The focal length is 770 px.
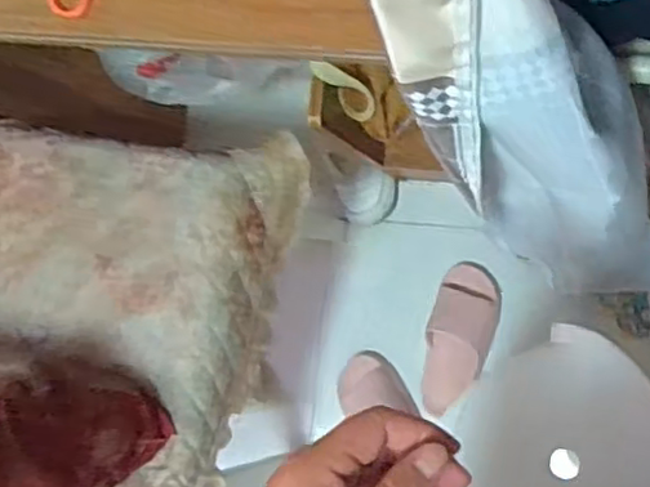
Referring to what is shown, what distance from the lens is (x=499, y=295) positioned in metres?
1.183

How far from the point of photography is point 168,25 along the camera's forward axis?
602 millimetres

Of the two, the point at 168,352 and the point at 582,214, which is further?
the point at 168,352

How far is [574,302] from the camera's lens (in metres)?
1.107

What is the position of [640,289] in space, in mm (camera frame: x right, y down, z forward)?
(453, 64, 1044)

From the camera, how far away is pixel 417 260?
4.216 ft

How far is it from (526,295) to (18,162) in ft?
2.201

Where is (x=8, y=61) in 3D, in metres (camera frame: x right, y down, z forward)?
(-0.378, -0.227, 1.174)

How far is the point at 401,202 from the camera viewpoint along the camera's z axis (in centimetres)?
127.0

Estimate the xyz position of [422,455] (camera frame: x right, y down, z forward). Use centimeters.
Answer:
(4.7, 10.0, 36.0)

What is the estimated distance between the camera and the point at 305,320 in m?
1.297

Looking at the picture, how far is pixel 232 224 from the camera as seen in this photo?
944 mm

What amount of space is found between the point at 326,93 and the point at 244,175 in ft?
0.539

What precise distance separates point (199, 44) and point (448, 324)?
69.7 centimetres

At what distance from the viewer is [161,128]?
1.424 metres

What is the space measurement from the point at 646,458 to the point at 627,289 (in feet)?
1.334

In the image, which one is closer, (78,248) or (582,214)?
(582,214)

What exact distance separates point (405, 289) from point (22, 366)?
1.894 ft

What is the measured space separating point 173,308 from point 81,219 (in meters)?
0.160

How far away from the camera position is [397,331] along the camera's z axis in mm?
1297
